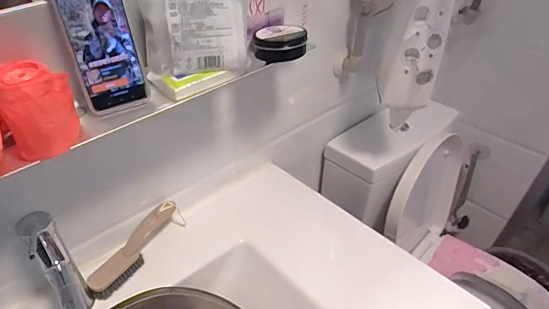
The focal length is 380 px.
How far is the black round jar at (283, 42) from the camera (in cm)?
60.0
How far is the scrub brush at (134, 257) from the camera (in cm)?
68.5
